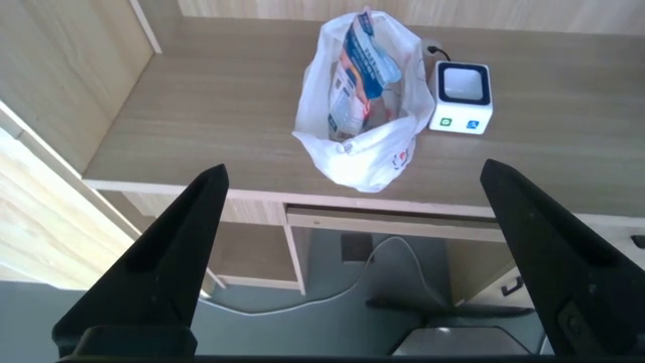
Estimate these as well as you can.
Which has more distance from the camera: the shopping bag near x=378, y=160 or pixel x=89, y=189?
Pixel x=89, y=189.
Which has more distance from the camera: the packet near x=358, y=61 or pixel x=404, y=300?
Pixel x=404, y=300.
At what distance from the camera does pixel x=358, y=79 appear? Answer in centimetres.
Roughly 47.3 centimetres.
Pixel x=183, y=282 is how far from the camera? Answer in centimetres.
Roughly 9.5 centimetres.
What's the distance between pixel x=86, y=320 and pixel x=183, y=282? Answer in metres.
Roughly 0.027 metres.
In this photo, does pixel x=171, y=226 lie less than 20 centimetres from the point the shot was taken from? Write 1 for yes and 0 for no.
1
